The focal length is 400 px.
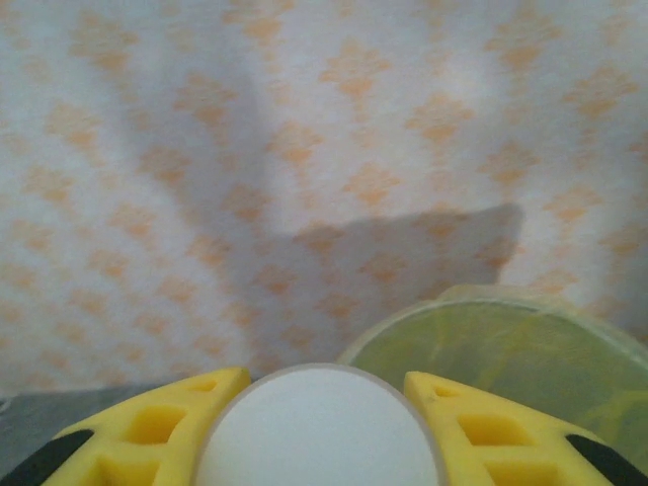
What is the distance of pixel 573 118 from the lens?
37.0cm

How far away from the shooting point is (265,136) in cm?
39.6

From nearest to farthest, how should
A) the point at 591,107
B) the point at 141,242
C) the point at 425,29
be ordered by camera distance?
the point at 425,29 < the point at 591,107 < the point at 141,242

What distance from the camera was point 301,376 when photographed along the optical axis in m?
0.07

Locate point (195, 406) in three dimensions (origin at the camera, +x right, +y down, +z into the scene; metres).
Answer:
(-0.024, 0.030, 0.072)

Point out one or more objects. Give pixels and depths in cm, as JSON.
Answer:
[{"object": "lined yellow-green bin", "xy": [506, 349], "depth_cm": 38.3}]

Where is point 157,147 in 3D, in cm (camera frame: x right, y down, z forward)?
(-17.7, -9.6, 40.8)

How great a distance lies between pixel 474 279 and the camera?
1.677 feet

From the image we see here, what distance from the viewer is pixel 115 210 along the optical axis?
0.46 m

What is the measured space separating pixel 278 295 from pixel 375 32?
0.34 m

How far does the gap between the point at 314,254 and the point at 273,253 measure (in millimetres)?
51

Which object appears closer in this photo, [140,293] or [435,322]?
[435,322]

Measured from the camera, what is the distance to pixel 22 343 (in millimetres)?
643

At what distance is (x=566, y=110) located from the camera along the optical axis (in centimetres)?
36.5

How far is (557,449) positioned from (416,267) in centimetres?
44.8

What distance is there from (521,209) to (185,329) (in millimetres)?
492

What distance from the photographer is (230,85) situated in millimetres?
365

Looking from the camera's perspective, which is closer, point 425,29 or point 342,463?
point 342,463
